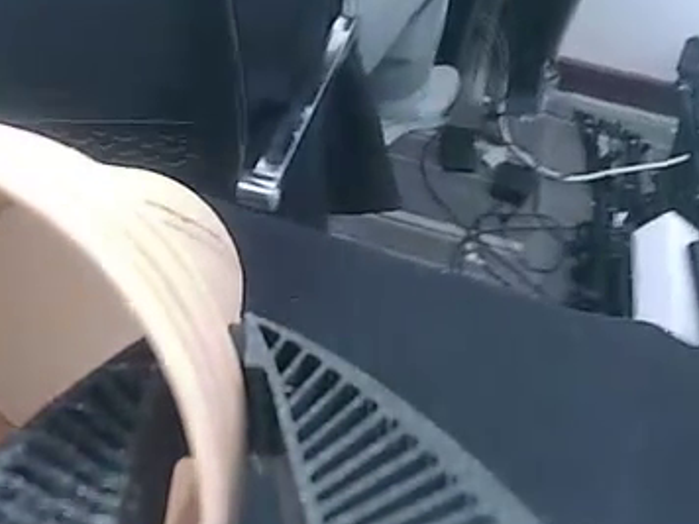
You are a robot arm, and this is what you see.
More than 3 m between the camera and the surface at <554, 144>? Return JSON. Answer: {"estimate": false}
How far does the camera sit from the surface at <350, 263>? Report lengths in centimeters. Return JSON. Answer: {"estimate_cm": 47.4}
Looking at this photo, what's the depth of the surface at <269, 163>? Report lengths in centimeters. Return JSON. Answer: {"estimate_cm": 79.4}
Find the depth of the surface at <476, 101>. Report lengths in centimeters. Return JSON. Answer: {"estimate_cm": 186.8}
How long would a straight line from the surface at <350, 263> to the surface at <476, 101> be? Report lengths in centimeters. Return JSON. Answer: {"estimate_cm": 145.9}
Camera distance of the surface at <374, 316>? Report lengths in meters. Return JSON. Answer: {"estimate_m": 0.455}
